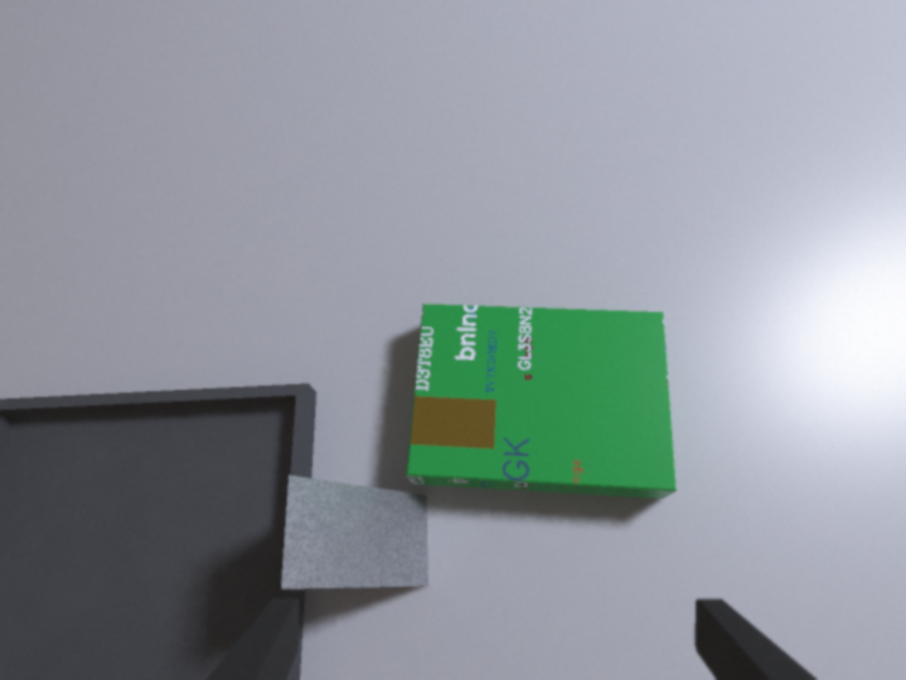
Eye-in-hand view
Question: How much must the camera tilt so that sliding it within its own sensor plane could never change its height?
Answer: 23 deg.

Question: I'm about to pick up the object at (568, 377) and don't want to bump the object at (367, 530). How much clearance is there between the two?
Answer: 0.005 meters.

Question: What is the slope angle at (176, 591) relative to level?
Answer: 0 deg.

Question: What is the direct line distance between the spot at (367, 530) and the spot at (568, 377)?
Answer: 0.121 meters.

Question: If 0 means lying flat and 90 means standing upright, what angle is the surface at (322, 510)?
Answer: 54 deg.

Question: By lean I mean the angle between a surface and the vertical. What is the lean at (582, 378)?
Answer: 90 deg.

